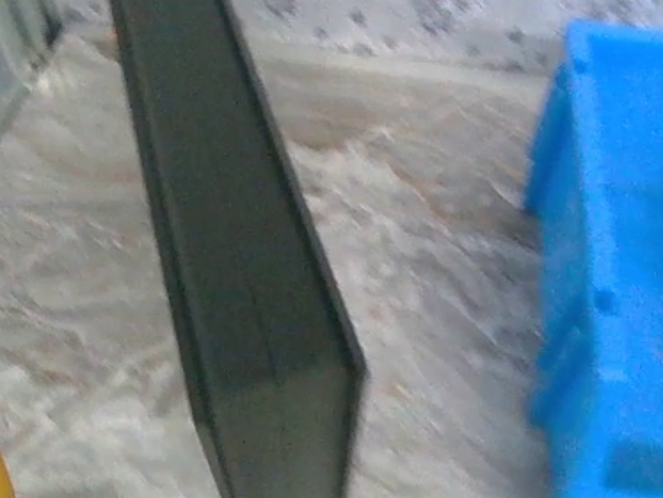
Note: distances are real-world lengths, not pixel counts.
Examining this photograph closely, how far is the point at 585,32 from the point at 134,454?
0.31 meters

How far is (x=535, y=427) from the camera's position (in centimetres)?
34.8

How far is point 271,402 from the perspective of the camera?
178mm

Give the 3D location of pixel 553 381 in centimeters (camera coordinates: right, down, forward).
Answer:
(9.8, 5.9, 30.9)

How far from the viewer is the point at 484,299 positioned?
391 millimetres

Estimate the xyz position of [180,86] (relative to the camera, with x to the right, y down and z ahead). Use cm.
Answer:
(-4.9, -5.2, 22.3)

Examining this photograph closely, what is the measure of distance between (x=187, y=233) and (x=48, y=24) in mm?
426

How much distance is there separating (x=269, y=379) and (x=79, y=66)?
399mm

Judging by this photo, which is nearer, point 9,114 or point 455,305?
point 455,305

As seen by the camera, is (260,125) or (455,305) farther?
(455,305)

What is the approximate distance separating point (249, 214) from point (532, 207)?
0.27 m

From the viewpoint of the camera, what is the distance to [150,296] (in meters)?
0.39

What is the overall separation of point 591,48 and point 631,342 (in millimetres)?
157

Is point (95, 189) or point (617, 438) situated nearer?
point (617, 438)

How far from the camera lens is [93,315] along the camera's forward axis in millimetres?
382

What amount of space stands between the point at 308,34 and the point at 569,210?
0.27 metres

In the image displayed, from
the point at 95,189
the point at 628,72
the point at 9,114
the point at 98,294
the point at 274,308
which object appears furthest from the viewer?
the point at 9,114

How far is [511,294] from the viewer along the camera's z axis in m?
0.39

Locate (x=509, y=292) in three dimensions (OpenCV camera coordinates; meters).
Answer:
(0.100, 0.024, 0.393)

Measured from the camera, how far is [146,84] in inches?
8.83

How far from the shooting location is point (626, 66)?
1.181 ft

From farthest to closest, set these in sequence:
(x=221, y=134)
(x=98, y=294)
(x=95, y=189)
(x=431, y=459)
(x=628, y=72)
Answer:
(x=95, y=189)
(x=98, y=294)
(x=628, y=72)
(x=431, y=459)
(x=221, y=134)

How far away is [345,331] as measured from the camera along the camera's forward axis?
178mm
